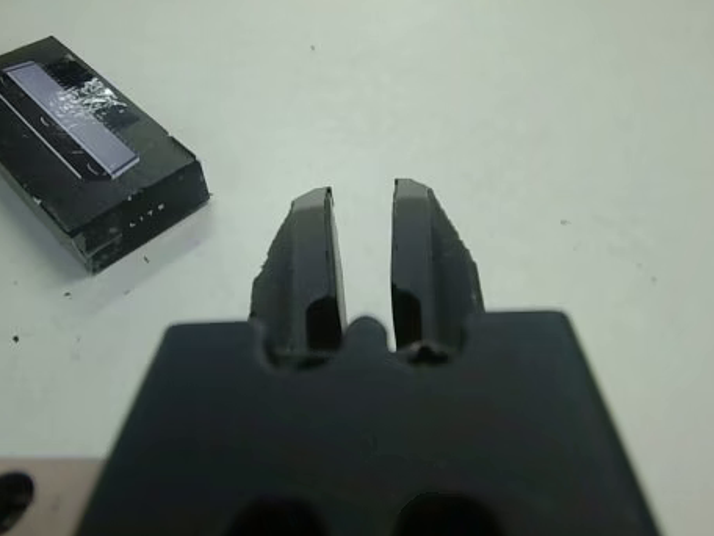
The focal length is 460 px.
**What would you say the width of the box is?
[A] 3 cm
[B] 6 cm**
[B]

